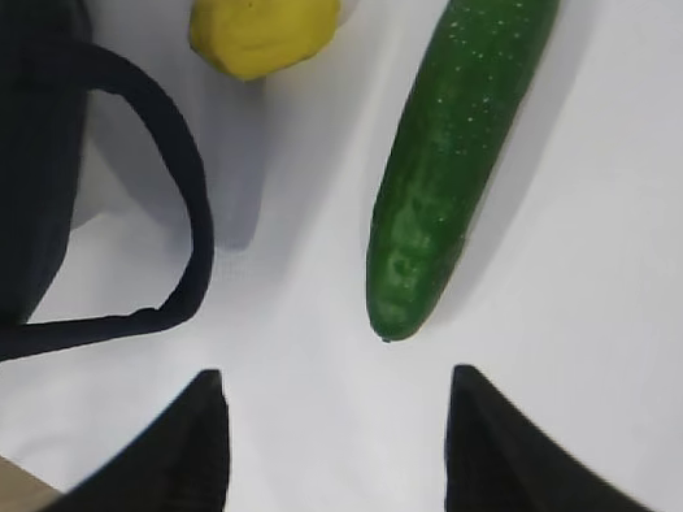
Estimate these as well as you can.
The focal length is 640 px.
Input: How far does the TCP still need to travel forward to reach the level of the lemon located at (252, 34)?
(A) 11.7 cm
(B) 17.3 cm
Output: (B)
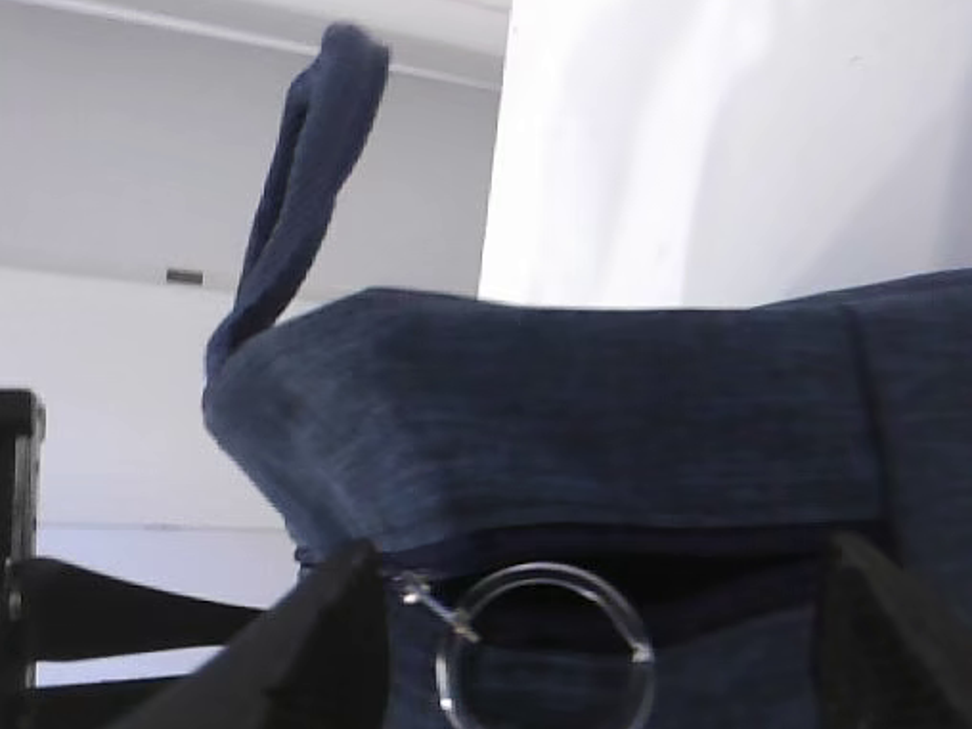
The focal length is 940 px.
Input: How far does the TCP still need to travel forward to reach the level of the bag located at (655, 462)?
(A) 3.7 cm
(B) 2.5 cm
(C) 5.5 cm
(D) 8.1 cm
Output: (A)
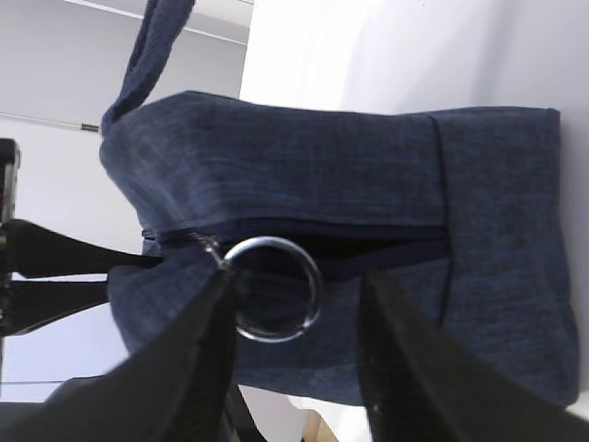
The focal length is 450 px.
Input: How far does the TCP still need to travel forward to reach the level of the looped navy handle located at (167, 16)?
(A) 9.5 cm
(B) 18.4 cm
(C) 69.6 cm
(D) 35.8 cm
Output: (A)
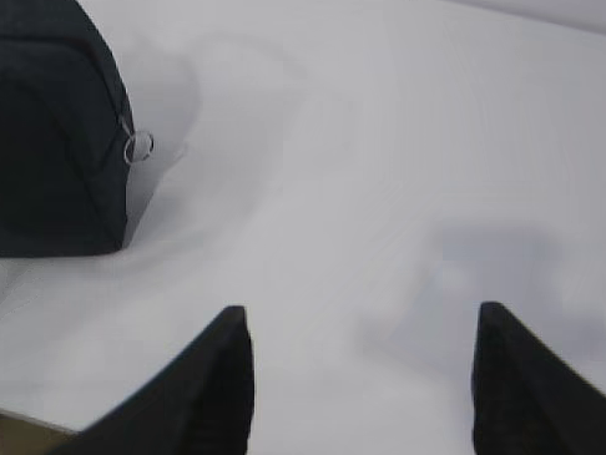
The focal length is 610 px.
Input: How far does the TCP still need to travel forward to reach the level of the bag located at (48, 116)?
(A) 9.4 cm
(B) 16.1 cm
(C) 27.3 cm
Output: (C)
